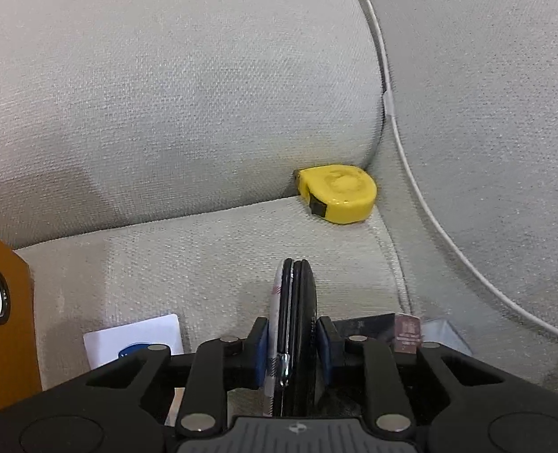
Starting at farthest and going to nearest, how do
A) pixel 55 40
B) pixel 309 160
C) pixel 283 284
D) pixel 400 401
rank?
pixel 309 160
pixel 55 40
pixel 283 284
pixel 400 401

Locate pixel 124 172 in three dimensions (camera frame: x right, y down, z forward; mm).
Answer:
(-114, -41, 224)

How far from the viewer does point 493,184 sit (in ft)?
0.630

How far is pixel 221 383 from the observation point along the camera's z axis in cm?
7.4

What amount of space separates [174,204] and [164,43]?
0.127 meters

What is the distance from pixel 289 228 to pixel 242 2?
7.78 inches

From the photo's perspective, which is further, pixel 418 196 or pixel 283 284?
pixel 418 196

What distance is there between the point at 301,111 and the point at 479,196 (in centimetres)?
15.4

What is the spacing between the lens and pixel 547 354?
0.498 feet

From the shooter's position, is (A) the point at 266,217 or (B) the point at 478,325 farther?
(A) the point at 266,217

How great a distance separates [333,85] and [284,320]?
215mm

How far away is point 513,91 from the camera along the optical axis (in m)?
0.173

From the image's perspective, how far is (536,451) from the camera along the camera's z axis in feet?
0.119

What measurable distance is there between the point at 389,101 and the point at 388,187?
7.9cm

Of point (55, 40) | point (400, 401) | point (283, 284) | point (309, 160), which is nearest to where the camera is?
point (400, 401)

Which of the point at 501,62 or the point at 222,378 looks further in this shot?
the point at 501,62

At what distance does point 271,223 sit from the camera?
10.37 inches

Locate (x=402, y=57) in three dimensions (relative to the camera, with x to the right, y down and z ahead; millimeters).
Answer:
(108, -153, 253)

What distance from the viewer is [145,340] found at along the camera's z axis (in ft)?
0.581

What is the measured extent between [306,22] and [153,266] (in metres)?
0.237

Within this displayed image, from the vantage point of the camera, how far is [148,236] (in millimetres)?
234

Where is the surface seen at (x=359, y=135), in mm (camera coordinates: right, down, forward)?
(73, -84, 288)

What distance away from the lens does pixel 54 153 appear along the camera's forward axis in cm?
19.2
